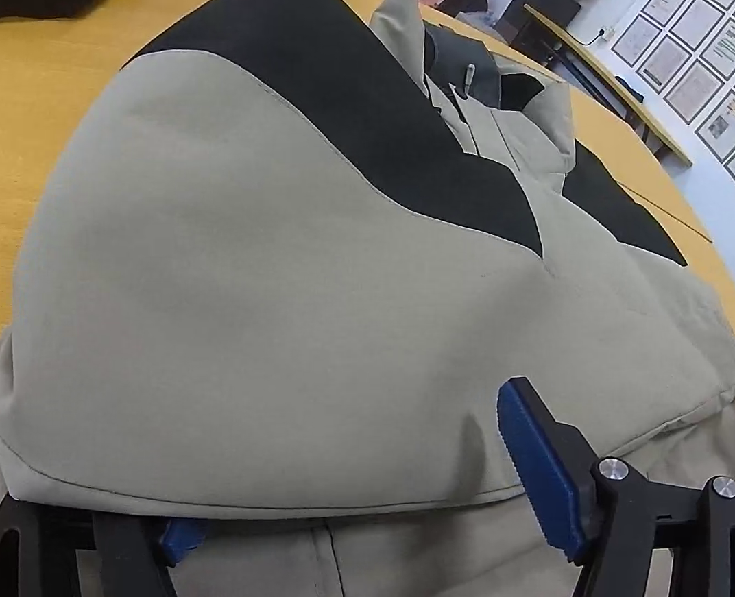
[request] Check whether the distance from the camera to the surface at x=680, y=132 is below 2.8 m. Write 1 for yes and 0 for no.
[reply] 1
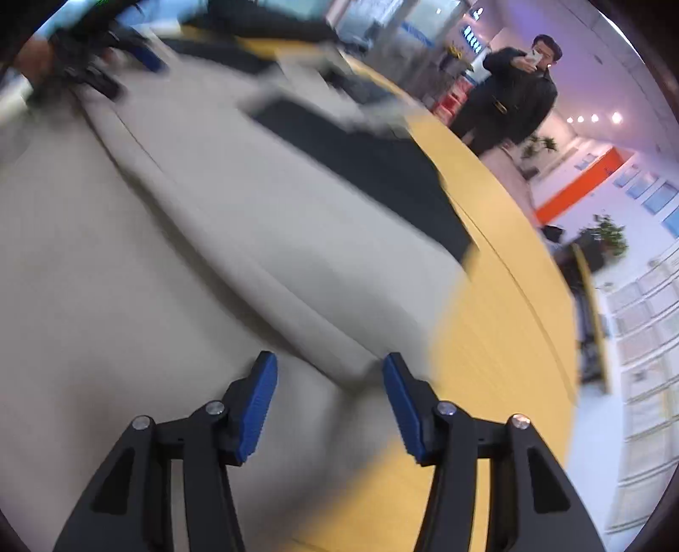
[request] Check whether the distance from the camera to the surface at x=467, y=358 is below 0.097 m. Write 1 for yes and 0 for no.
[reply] 0
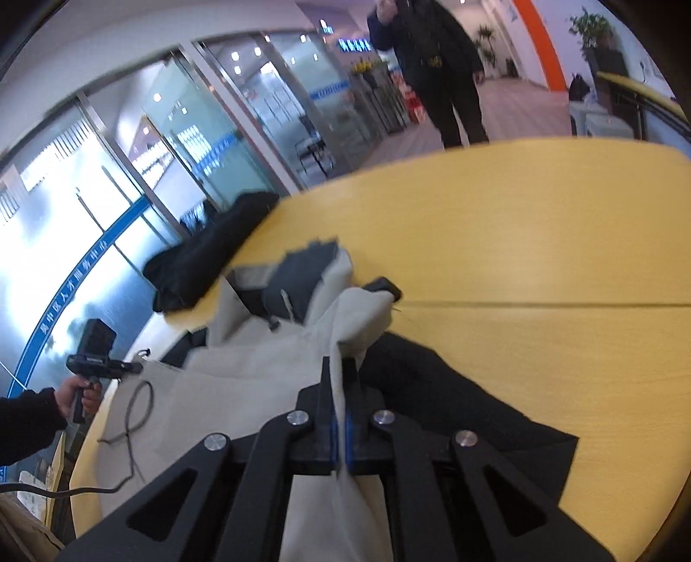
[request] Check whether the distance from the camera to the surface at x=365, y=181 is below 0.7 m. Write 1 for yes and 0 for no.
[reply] 1
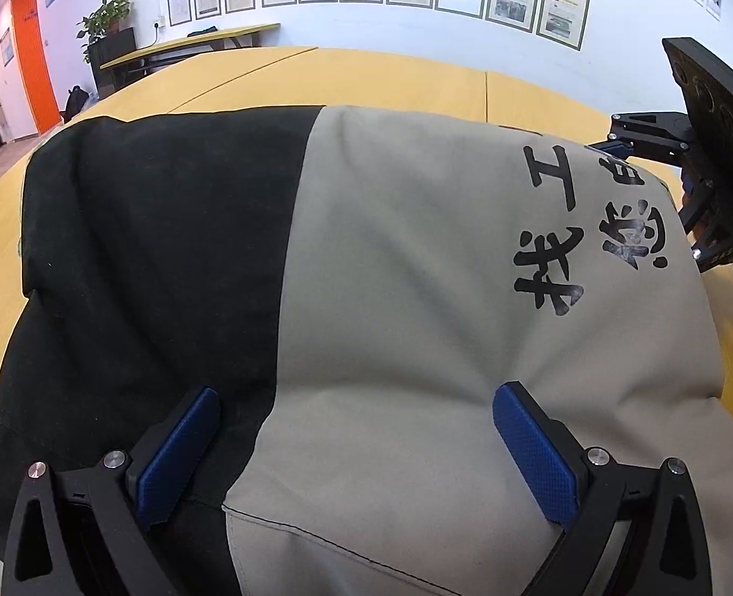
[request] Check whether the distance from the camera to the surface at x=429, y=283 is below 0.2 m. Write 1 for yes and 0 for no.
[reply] 1
